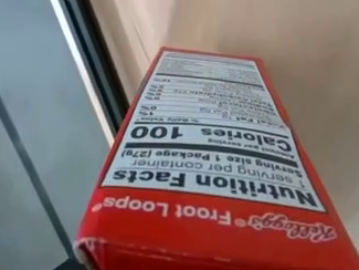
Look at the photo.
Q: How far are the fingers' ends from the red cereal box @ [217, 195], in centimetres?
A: 4.4 cm
